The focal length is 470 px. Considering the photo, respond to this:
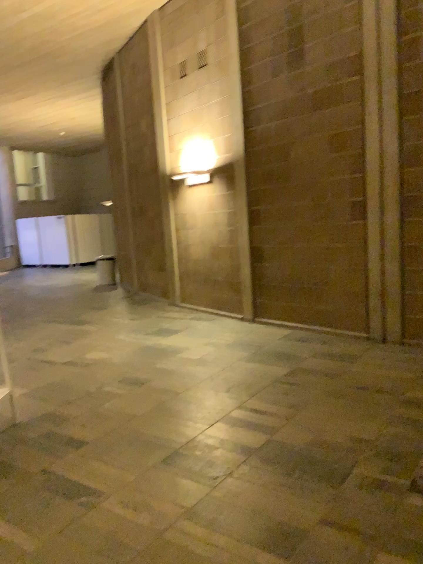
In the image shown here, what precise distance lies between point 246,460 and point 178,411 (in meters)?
0.92

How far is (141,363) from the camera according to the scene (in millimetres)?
4910

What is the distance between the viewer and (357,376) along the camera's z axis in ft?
13.6

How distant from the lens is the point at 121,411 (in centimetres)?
370

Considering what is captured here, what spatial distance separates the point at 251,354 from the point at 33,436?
7.72ft

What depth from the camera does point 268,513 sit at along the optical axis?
233cm

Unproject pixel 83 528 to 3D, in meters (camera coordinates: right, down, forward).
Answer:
(-0.62, 1.24, 2.30)

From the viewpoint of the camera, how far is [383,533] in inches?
84.5

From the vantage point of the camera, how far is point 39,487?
8.84ft

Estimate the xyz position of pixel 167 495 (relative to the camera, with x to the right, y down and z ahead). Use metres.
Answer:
(-0.23, 1.19, 2.53)

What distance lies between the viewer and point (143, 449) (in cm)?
306

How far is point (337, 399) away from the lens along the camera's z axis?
369 centimetres

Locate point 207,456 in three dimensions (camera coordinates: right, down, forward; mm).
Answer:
(-22, 1130, 2930)

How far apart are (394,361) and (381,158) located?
81.7 inches

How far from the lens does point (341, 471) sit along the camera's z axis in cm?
266

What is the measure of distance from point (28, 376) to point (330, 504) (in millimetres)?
3394

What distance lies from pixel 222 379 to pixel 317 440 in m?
1.41
